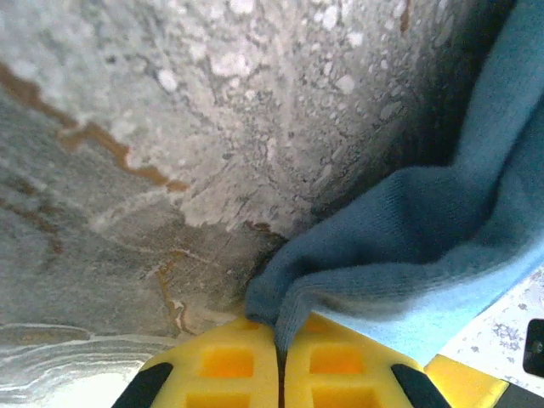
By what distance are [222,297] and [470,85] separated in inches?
3.11

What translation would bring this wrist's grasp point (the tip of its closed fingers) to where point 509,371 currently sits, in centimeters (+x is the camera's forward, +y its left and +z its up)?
(47.3, -39.9, -25.2)

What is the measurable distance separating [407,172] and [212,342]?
0.06m

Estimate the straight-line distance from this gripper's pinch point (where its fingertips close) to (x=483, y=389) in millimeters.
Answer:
160

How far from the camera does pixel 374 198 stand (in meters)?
0.08

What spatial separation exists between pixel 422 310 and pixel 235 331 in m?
0.04

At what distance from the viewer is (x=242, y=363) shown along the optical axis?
0.232ft

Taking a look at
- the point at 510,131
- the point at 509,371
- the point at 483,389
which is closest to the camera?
the point at 510,131

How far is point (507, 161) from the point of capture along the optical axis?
2.70 inches

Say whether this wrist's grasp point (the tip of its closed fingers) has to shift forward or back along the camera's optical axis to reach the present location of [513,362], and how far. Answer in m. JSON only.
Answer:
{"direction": "forward", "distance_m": 0.472}

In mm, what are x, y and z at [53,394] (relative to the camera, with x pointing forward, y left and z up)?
(69, 47, -40)

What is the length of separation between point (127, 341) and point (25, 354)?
18mm

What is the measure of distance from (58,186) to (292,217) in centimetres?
4.5

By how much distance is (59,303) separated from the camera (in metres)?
0.06

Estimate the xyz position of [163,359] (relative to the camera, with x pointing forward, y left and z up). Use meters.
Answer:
(0.065, 0.022, -0.030)

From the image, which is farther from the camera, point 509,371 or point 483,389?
point 509,371

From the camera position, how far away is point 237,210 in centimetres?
6.4

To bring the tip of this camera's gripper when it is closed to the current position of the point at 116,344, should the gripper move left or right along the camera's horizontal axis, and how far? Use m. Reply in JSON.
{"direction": "left", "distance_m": 0.035}

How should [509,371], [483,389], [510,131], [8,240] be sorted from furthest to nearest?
[509,371] → [483,389] → [510,131] → [8,240]

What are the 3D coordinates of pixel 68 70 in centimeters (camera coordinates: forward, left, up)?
(3.6, 2.3, 1.5)

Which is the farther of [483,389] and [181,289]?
[483,389]

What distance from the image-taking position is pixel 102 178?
0.150 ft

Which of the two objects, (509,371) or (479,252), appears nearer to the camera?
(479,252)

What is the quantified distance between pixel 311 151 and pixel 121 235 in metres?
0.04

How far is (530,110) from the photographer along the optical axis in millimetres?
63

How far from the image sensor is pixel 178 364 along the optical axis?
6.4cm

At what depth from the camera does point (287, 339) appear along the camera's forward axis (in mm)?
71
